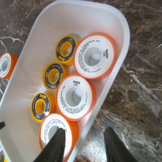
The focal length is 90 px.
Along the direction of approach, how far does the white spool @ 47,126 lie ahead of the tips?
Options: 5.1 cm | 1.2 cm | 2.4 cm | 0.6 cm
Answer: 5.1 cm
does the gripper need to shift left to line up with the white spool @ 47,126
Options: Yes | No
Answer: Yes
